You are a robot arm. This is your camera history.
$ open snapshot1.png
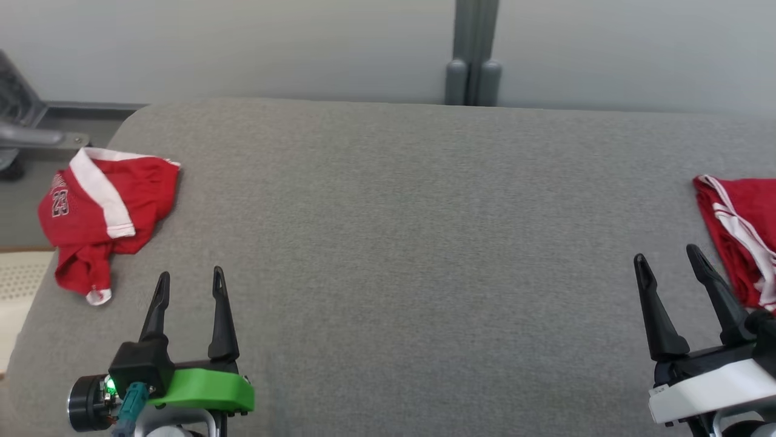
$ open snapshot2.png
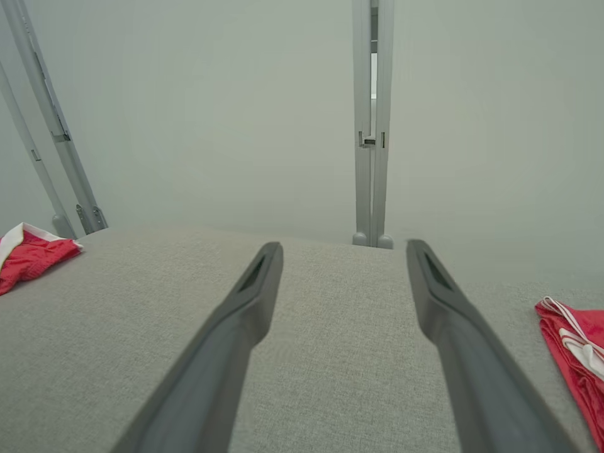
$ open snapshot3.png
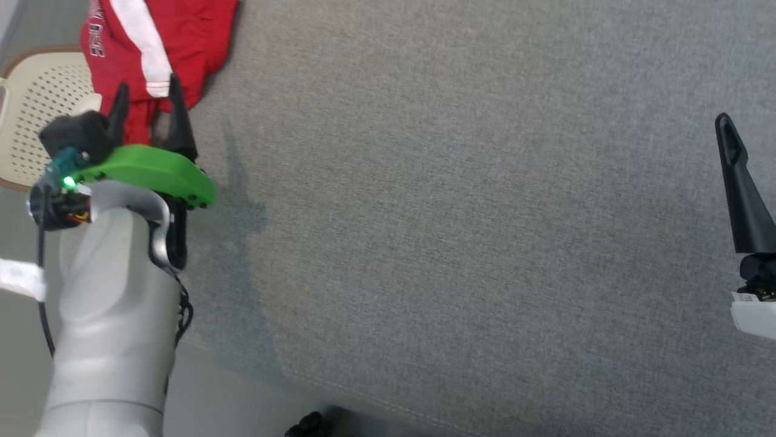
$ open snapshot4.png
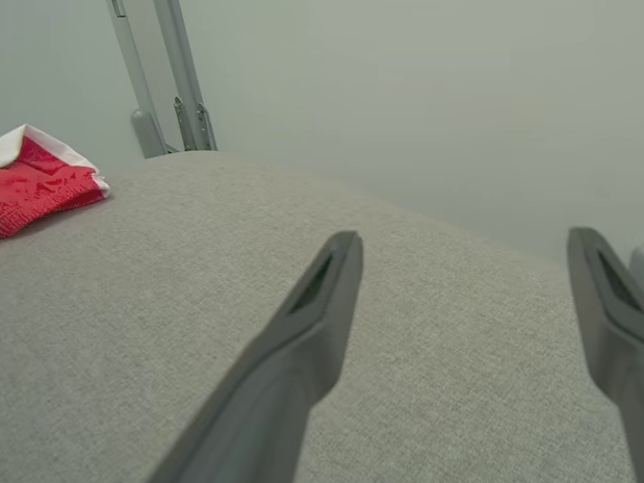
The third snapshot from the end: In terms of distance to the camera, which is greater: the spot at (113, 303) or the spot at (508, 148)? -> The spot at (508, 148).
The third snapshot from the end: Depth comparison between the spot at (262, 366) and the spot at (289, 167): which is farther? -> The spot at (289, 167).
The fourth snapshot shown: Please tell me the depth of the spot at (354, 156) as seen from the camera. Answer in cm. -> 89.4 cm.
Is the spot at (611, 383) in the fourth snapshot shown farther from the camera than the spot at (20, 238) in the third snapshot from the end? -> No.
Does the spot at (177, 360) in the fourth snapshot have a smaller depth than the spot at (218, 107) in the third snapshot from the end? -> Yes.
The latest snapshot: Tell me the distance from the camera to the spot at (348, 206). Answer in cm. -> 46.0 cm.
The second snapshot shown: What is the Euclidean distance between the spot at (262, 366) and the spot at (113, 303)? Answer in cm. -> 23.7 cm.
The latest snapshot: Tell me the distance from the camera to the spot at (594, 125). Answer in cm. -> 53.8 cm.
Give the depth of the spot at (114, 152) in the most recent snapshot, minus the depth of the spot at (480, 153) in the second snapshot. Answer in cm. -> 54.5 cm.
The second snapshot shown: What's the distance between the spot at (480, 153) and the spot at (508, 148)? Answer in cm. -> 5.2 cm.
